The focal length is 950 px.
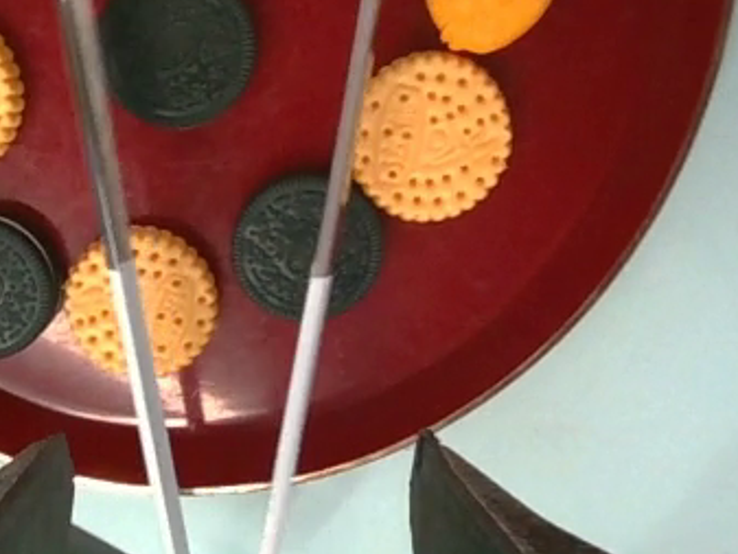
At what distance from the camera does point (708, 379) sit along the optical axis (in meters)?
0.325

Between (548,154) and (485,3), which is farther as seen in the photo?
(548,154)

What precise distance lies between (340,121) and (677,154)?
0.308 ft

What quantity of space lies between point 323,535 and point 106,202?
139 millimetres

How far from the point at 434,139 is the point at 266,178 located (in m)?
0.052

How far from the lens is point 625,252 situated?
28.2cm

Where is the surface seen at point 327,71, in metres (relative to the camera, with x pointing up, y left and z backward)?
(0.060, 0.013, -0.284)

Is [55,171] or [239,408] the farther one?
[239,408]

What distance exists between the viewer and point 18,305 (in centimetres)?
28.0

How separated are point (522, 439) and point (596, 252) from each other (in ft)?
0.239

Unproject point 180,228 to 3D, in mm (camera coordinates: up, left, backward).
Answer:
(15, 59, -291)

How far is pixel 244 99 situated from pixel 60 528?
173 mm

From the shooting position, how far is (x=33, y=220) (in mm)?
287

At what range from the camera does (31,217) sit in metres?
0.287

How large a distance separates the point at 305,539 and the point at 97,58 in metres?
0.176

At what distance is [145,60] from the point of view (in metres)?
0.268

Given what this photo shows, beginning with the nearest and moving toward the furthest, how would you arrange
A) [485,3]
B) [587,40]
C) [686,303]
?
[485,3] < [587,40] < [686,303]

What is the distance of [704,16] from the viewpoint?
27.3cm

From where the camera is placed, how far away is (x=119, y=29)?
0.266 metres

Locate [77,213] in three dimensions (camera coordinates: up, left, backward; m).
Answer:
(0.020, 0.091, -0.287)

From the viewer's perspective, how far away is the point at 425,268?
302mm

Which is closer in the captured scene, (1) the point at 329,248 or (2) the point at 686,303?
(1) the point at 329,248

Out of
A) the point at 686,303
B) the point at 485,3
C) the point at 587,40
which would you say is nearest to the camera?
the point at 485,3
